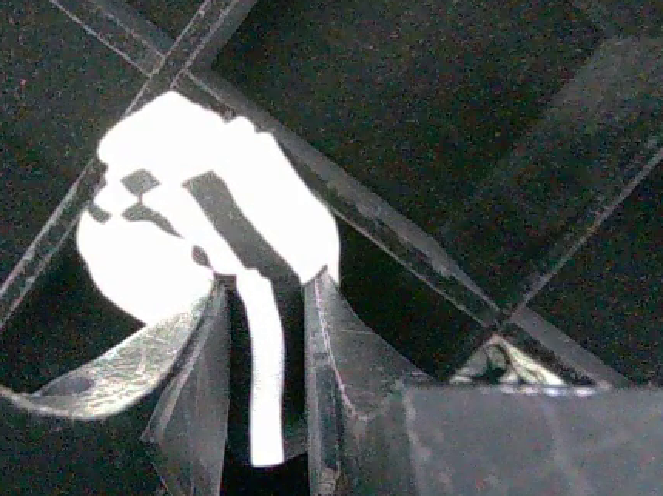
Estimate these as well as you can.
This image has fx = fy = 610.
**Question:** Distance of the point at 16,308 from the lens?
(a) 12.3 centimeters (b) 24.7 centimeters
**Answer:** a

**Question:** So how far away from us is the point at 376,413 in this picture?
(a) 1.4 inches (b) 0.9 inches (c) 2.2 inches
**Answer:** a

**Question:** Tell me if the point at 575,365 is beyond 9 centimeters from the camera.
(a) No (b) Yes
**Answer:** b

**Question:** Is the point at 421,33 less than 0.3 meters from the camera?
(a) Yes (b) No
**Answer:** a

